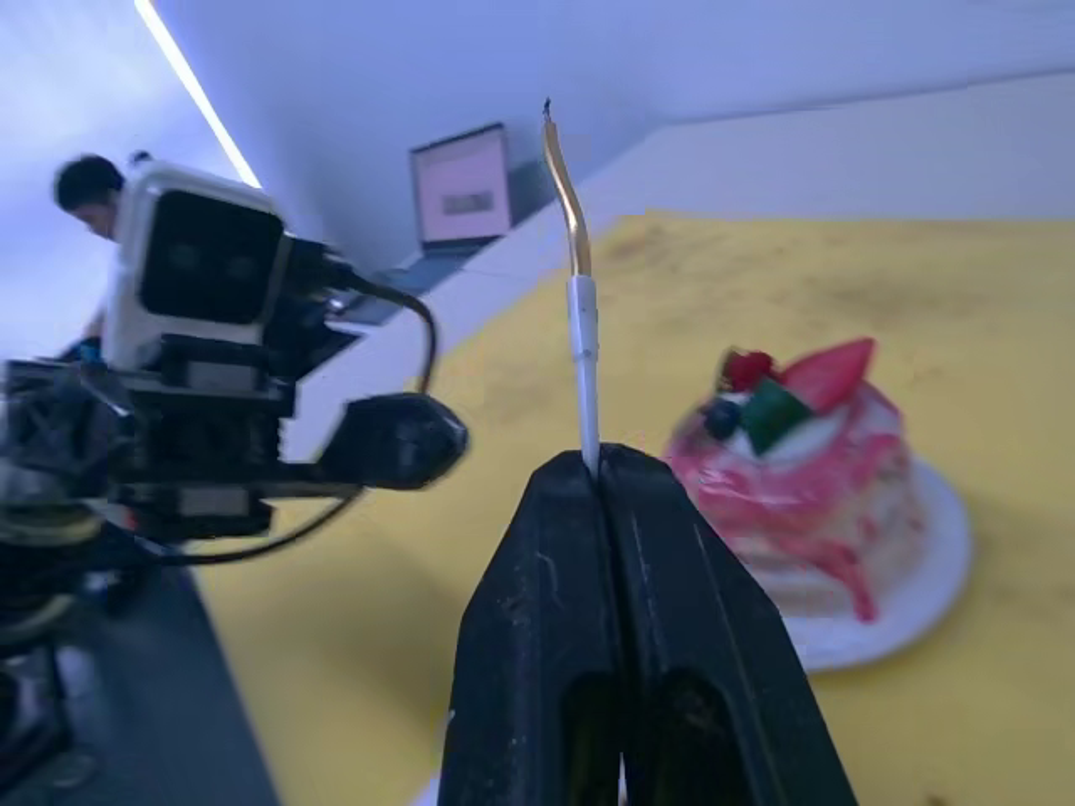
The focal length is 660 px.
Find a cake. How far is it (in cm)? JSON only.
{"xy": [793, 460], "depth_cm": 21.3}
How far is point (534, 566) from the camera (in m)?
0.067
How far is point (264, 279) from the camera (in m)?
0.229
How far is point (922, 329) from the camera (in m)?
0.344
